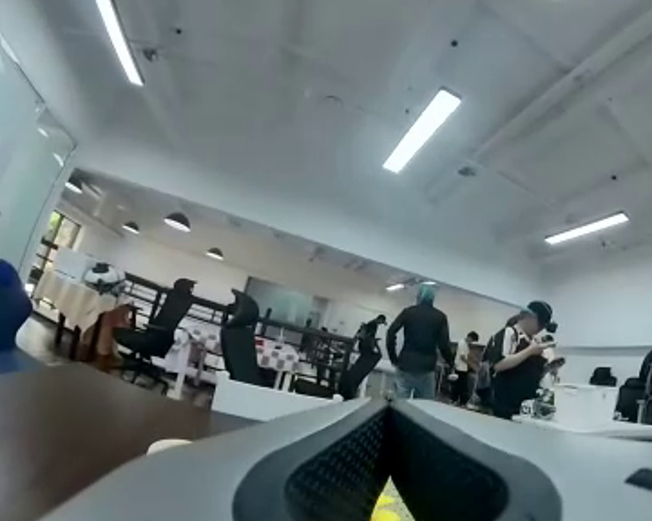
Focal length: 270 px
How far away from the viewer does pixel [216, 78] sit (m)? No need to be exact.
The depth is 3.2 m.

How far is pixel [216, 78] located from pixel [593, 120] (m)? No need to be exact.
4.5 m or so.

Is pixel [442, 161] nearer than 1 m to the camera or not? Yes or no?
no

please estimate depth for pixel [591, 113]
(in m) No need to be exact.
Maybe 1.6 m.

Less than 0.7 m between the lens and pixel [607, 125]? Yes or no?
no

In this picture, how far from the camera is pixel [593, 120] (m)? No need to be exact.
Around 1.7 m.

